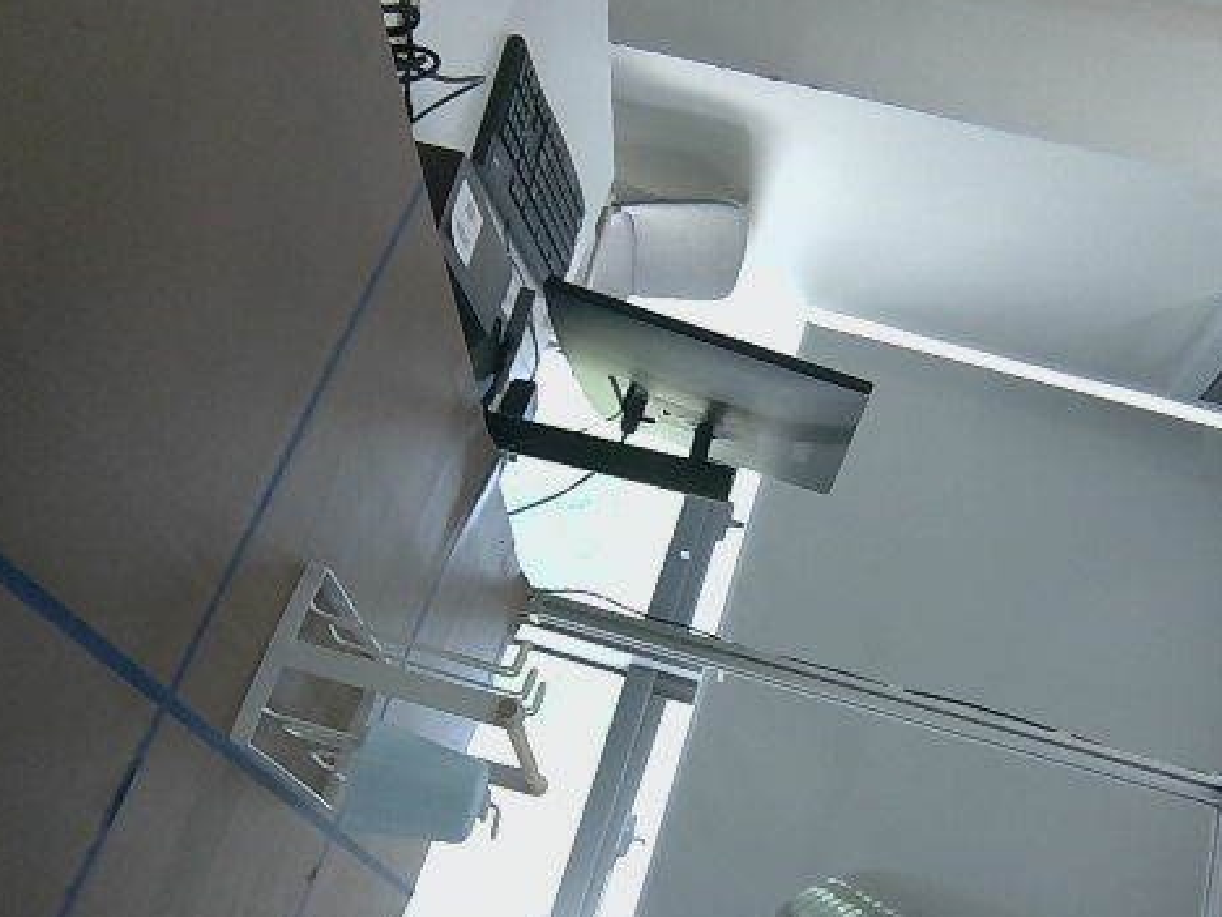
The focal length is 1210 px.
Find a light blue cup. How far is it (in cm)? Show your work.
Position in the image: (416, 787)
Edges: (351, 774), (483, 804)
Span in pixels = √((483 - 351)² + (804 - 774)²) = 135 px
Real span ≈ 9.0 cm
Distance from the camera = focal length · real span / span in pixels = 1210 · 9.0 / 135 = 80.7 cm
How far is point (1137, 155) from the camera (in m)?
2.256
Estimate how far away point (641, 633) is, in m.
1.527
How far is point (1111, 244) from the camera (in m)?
2.474
